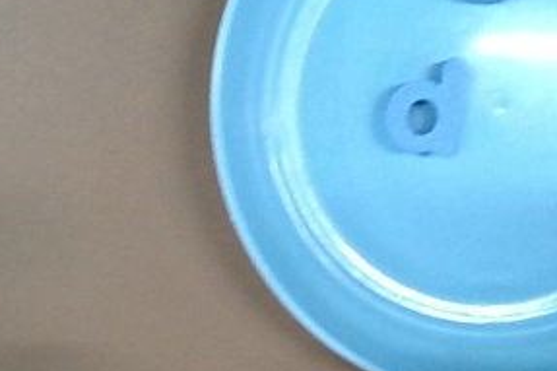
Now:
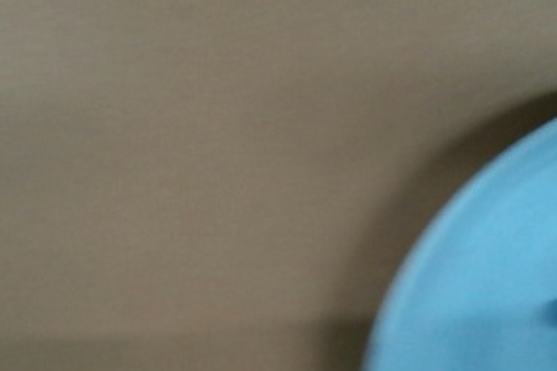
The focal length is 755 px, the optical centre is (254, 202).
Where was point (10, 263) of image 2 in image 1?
out of view
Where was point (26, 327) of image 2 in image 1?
out of view
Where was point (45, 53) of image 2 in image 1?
out of view
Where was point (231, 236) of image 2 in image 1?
out of view
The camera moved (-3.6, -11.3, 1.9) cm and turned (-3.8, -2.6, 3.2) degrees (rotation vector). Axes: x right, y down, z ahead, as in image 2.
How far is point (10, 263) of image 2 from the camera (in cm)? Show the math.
In image 1: out of view, so can't triangulate
Estimated depth ≈ 24.0 cm
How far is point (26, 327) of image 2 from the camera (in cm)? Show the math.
In image 1: out of view, so can't triangulate
Estimated depth ≈ 24.4 cm
